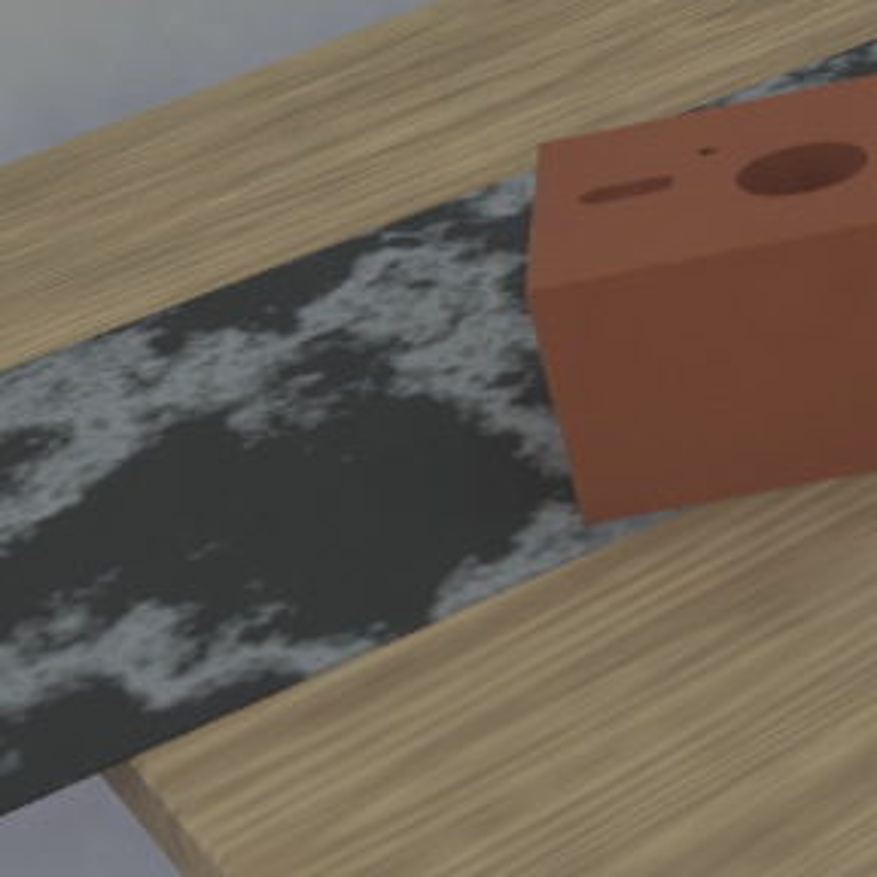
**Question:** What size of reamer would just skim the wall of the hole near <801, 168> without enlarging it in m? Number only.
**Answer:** 0.03

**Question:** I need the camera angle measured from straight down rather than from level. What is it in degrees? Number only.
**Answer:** 65

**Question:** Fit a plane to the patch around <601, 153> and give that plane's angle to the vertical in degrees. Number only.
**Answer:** 90

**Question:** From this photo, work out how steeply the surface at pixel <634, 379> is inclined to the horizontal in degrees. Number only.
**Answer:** 90

